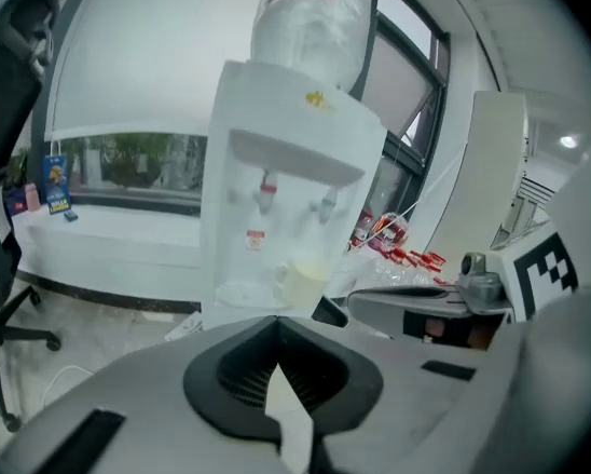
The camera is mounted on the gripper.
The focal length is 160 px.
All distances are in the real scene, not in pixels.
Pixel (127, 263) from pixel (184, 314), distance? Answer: about 35.6 cm
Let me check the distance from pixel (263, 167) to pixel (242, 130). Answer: about 7.4 cm
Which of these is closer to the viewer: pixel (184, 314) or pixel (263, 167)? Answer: pixel (263, 167)
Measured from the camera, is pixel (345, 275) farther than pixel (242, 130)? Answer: yes
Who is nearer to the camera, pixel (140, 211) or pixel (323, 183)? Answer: pixel (323, 183)
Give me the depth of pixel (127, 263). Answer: about 43.8 cm
